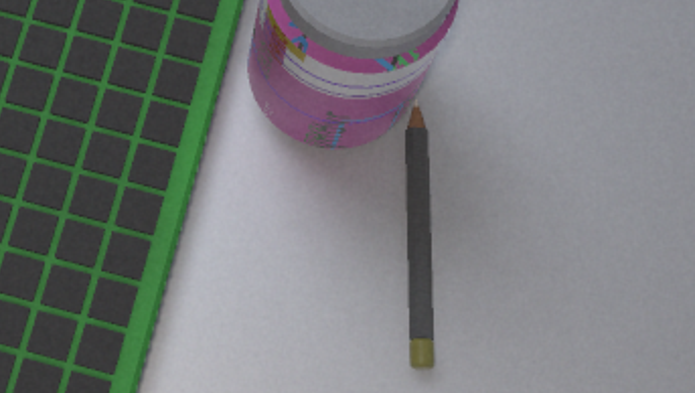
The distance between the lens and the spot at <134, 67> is 23.3 inches.
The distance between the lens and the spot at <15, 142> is 22.7 inches.
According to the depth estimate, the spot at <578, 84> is 25.0 inches from the camera.
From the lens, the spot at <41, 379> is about 21.7 inches away.
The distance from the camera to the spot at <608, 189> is 24.6 inches.
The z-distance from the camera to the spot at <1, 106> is 23.0 inches.
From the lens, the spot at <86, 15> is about 23.5 inches away.
